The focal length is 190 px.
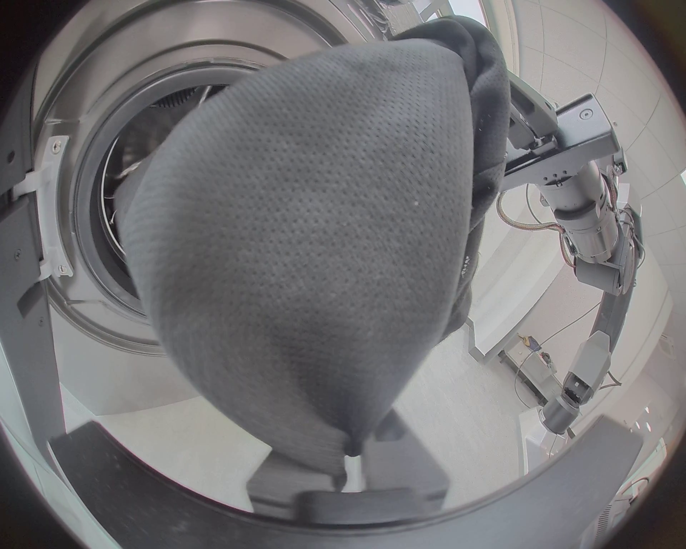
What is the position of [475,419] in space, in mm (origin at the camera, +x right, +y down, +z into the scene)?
(763, 838, 750)

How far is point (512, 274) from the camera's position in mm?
1740

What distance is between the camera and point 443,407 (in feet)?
2.43

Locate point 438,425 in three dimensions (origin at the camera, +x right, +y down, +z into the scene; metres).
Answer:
(0.431, 0.683, 0.629)

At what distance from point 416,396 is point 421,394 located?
4.1 centimetres

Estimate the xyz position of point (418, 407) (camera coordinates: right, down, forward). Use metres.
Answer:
(0.337, 0.597, 0.680)

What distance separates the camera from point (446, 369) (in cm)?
105.6

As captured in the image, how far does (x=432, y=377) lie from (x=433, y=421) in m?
0.30

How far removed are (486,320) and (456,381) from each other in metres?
1.14

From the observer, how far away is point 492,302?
1.95m

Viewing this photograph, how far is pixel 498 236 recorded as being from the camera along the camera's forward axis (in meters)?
1.72

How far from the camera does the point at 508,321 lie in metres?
1.25

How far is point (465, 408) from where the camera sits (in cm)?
79.8

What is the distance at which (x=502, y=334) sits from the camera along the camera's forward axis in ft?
4.19

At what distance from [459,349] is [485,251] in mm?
1196

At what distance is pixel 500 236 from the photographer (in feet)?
5.58
